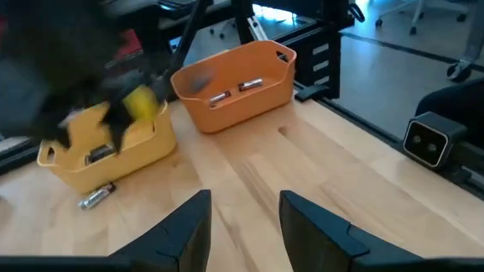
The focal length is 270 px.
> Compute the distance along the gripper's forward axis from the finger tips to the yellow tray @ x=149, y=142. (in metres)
Roughly 0.300 m.
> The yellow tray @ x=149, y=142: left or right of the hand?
From what I can see, left.
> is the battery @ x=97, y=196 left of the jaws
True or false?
True.
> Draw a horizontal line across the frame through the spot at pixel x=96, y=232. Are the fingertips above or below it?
The fingertips appear above the spot at pixel x=96, y=232 in the frame.
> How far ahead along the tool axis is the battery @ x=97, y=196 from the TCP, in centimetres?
The battery @ x=97, y=196: 26.1 cm.
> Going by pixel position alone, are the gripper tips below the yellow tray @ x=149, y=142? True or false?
True.
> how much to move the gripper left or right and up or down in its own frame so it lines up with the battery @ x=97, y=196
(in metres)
It's 0.202 m left and 0.143 m down in the gripper's frame.
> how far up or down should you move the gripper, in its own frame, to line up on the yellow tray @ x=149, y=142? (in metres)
It's 0.070 m down in the gripper's frame.
